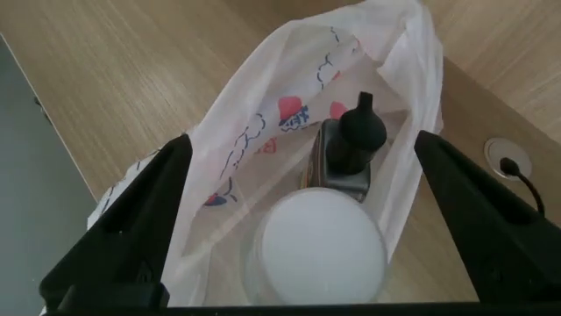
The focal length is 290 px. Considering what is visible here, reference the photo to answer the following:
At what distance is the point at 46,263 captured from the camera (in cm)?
76.7

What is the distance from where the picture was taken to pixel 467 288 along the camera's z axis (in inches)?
9.64

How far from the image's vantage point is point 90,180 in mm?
245
